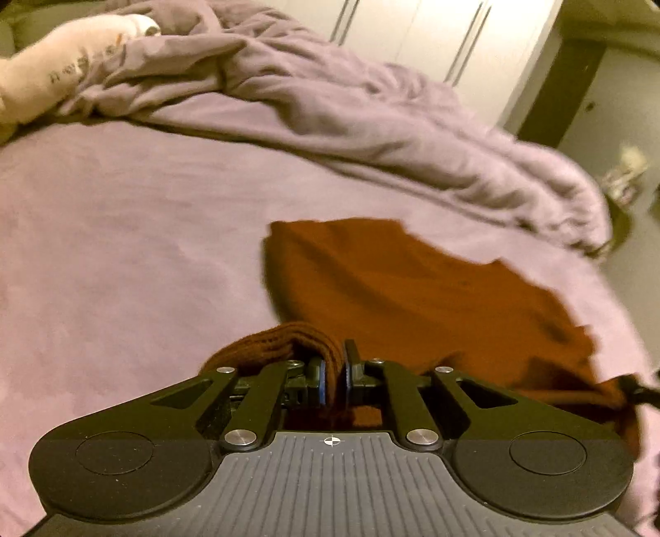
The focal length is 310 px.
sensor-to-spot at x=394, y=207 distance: 18.0 in
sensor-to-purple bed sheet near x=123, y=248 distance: 9.8 in
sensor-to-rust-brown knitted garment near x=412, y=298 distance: 11.5 in
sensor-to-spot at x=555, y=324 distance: 13.1 in
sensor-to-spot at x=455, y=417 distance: 2.8 in
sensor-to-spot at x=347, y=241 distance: 13.2 in
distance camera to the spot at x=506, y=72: 60.2 in
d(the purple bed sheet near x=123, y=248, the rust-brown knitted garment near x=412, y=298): 11.2 in
